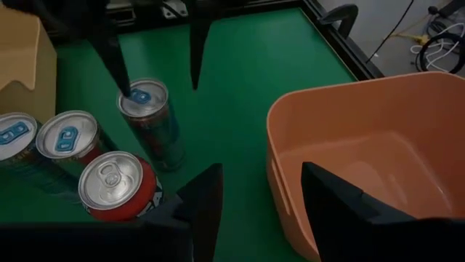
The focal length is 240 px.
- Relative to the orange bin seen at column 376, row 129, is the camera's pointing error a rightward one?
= no
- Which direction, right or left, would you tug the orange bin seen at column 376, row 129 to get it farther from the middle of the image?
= right
